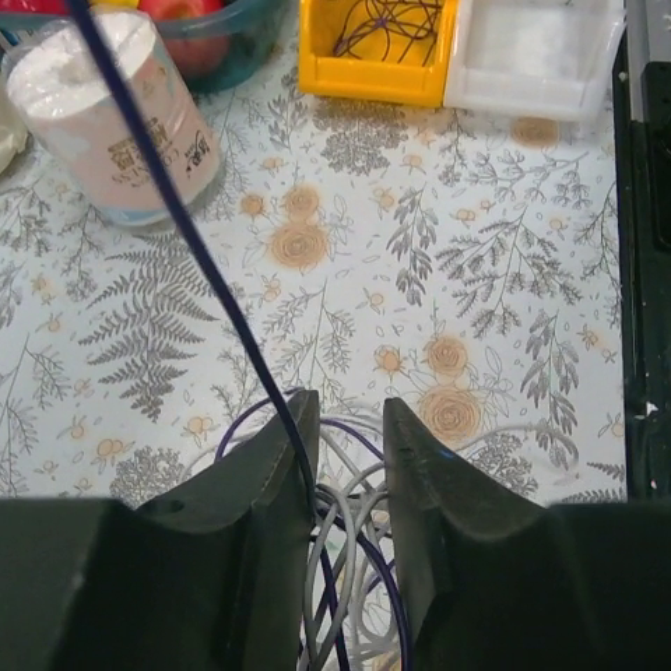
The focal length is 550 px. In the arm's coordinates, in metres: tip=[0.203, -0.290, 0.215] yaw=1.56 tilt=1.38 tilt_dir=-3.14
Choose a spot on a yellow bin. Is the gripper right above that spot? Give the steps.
Yellow bin: at (368, 77)
Spot straight below the gripper: (374, 531)
Error right in the picture ≈ 0.000 m
Error up in the picture ≈ 0.342 m
Picture right, in the arm's axes = (cos(yaw), sin(yaw)) = (cos(1.56), sin(1.56)) = (0.011, 1.000)
Picture up, in the arm's axes = (-sin(yaw), cos(yaw)) = (-1.000, 0.011)
Move = error right · picture right + error up · picture up = 0.000 · (0.011, 1.000) + 0.342 · (-1.000, 0.011) = (-0.342, 0.004) m
Target = tip + move = (0.203, -0.290) + (-0.342, 0.004) = (-0.139, -0.286) m
Distance to move = √((-0.342)² + 0.004²) = 0.342 m
Lined up (within 0.02 m)? 0.342 ≥ 0.02, so no
